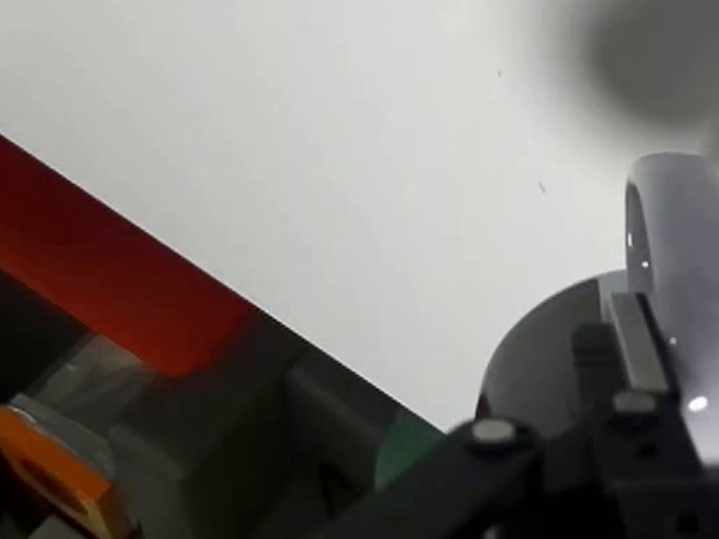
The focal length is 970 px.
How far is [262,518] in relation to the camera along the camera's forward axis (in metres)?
2.11

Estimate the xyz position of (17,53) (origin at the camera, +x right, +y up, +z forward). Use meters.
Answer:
(-0.225, 0.146, 0.693)

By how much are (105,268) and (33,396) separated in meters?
1.43

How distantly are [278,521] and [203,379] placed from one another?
505mm

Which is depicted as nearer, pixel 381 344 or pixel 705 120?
pixel 705 120

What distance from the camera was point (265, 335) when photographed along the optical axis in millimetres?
1833

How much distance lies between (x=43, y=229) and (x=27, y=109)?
22.9 centimetres

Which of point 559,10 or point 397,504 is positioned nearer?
point 397,504

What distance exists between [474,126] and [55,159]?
1.454 feet

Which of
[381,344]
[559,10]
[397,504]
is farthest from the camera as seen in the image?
[381,344]

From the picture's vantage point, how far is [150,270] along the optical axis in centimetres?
92.1

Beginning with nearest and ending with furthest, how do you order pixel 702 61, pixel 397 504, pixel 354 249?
pixel 397 504 < pixel 702 61 < pixel 354 249

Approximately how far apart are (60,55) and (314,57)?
24.2 cm

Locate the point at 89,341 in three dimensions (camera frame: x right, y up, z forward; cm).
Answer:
(-62.2, -16.9, 242.9)

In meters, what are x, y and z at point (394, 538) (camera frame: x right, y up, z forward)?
(0.004, -0.028, 0.103)

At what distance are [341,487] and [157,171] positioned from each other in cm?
141.7

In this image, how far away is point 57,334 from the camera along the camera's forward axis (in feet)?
13.07

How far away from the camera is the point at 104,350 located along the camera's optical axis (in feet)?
7.95

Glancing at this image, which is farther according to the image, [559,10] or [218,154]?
[218,154]

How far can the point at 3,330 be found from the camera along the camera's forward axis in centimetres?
448.0

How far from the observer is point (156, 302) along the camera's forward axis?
2.979ft

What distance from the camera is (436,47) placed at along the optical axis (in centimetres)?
42.3

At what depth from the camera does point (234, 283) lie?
74.4 cm
